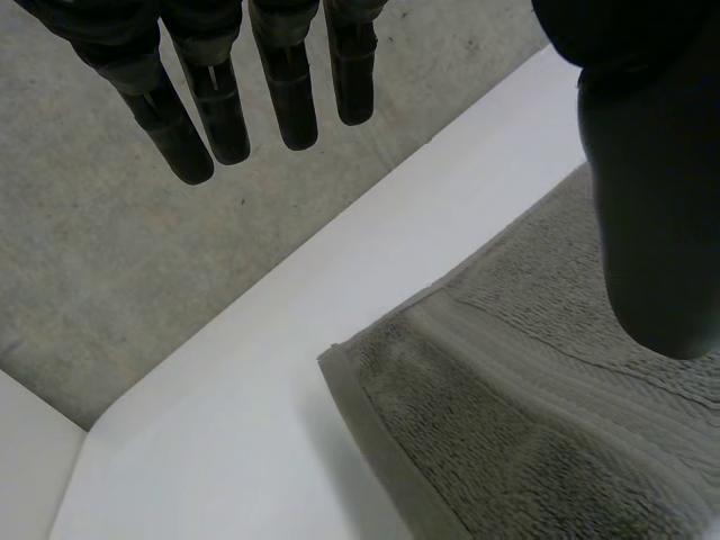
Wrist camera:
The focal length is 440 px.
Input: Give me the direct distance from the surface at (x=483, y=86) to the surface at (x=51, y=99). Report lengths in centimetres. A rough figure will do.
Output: around 59 cm
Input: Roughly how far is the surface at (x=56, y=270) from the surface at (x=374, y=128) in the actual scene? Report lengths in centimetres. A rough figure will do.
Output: around 46 cm
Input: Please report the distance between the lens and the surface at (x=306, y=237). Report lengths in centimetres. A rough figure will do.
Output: around 65 cm
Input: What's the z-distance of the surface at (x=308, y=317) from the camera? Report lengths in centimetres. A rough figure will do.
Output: around 44 cm
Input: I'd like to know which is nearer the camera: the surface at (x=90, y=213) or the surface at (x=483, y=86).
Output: the surface at (x=90, y=213)
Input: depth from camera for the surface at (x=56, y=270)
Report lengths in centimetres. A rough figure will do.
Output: around 55 cm
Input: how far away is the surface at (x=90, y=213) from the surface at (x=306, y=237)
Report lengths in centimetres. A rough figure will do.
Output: around 28 cm
